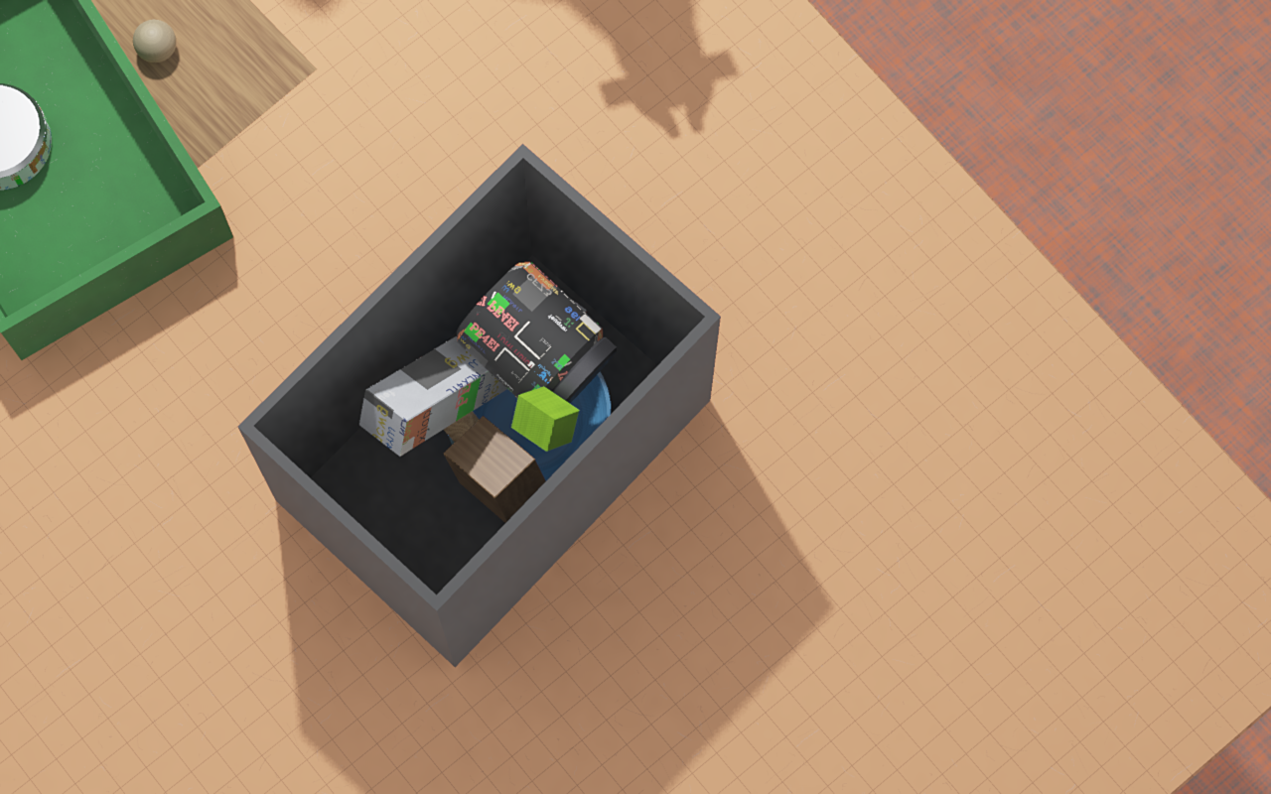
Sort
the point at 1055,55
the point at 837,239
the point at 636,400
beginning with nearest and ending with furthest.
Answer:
the point at 636,400 < the point at 837,239 < the point at 1055,55

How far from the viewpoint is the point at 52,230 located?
7.091 ft

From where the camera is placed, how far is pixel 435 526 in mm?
2093

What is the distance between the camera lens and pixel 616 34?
2218 mm

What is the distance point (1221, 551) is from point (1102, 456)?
12.1 cm

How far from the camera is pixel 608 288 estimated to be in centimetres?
206.0

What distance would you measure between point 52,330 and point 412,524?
0.33 metres

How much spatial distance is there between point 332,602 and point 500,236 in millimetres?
321

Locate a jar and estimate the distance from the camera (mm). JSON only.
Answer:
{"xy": [534, 335], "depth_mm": 1952}

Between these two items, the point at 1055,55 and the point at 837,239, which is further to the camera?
the point at 1055,55

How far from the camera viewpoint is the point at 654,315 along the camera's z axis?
2.02 metres

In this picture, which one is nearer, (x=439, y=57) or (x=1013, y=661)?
(x=1013, y=661)

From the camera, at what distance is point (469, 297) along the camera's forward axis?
2.10m

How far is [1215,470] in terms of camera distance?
2.11 m

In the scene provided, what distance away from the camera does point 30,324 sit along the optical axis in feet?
6.82

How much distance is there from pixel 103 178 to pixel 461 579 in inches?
21.49

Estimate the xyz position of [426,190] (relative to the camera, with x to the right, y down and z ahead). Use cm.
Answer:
(-17.4, -17.2, 217.7)

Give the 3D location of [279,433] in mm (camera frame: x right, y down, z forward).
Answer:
(-266, 27, 1953)
